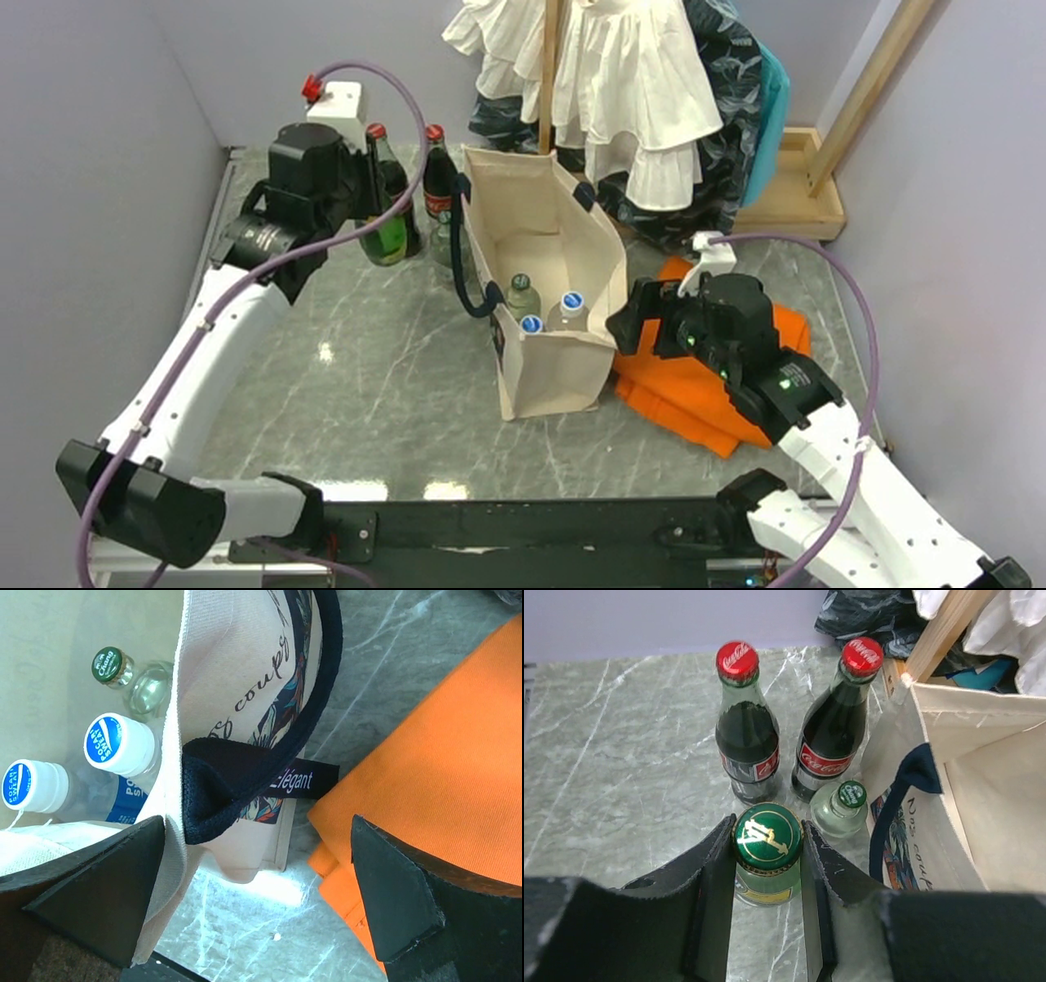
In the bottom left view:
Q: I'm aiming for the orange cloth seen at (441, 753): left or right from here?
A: Right.
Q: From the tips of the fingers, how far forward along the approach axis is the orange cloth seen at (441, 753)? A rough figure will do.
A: Approximately 0.10 meters.
